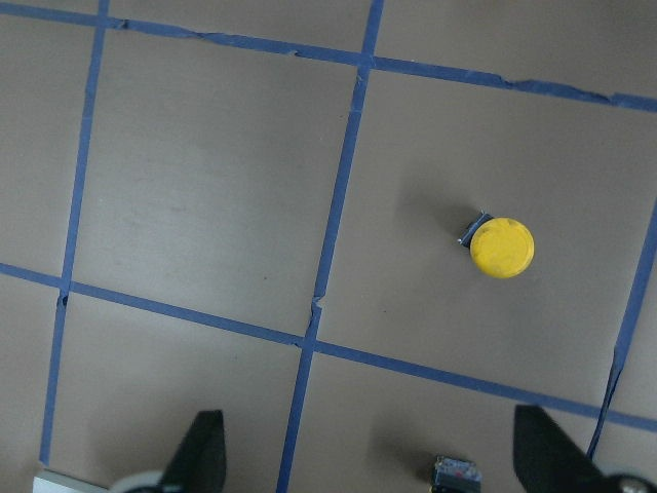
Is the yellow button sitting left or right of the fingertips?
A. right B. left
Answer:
A
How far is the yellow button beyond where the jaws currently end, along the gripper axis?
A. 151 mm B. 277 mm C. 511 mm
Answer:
A
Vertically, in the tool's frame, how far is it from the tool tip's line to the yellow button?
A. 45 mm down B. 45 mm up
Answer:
B
